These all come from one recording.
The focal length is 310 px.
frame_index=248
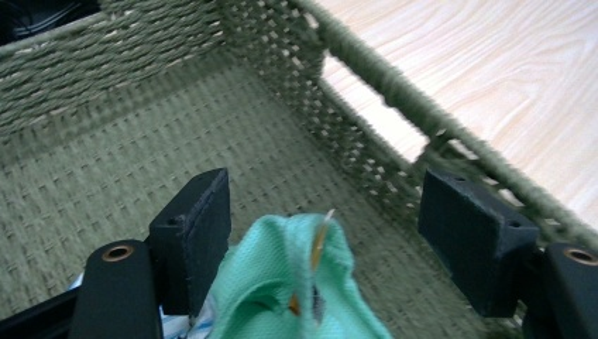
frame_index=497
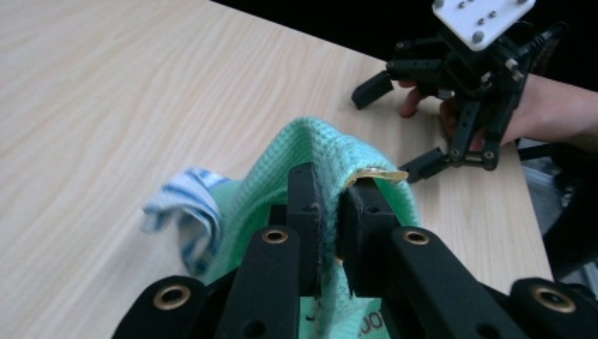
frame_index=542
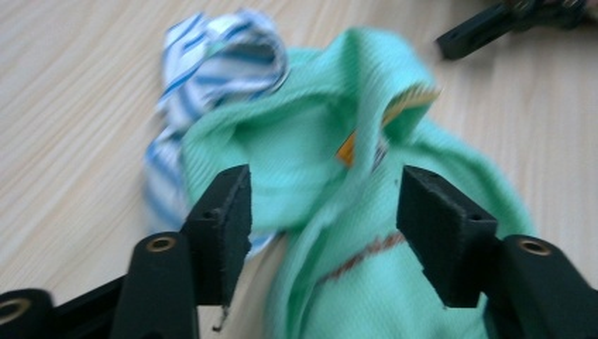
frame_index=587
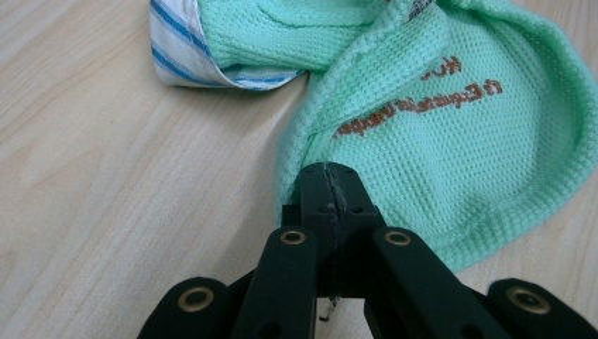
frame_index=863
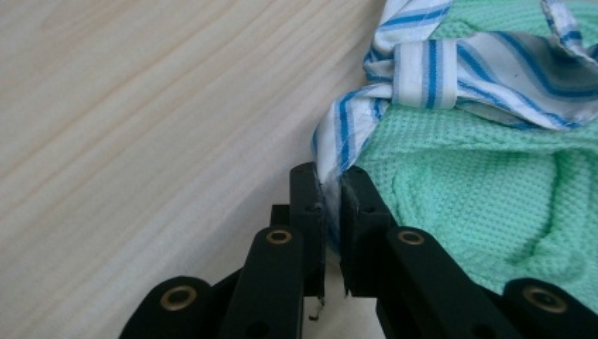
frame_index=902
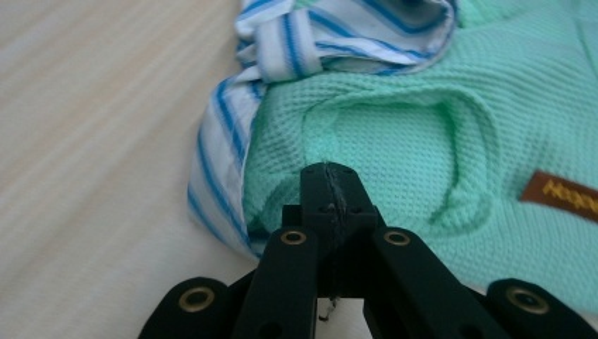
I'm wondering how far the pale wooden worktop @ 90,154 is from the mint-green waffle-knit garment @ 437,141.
about 5.0 inches

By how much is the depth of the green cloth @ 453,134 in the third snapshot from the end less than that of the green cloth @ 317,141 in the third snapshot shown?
1.8 inches

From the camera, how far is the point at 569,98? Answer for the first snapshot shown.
about 11.8 inches

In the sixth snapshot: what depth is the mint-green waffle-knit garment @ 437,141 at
about 4.1 inches

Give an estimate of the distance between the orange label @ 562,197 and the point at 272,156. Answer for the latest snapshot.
about 3.7 inches

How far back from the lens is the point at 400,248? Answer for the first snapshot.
about 8.6 inches

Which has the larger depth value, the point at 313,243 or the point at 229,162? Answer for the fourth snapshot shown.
the point at 229,162

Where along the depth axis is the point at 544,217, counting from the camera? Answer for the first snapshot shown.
about 4.5 inches

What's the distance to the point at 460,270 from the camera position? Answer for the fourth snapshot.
about 4.3 inches

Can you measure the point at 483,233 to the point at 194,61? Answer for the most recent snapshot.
about 5.1 inches

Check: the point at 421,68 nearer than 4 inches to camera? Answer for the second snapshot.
no

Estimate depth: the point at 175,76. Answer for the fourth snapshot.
about 4.6 inches

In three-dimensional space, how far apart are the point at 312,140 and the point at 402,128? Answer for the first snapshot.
about 3.3 inches

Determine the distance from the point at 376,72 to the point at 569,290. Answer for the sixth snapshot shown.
about 3.5 inches

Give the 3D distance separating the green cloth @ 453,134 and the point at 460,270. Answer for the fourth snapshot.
about 2.1 inches

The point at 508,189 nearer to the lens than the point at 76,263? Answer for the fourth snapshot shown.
no

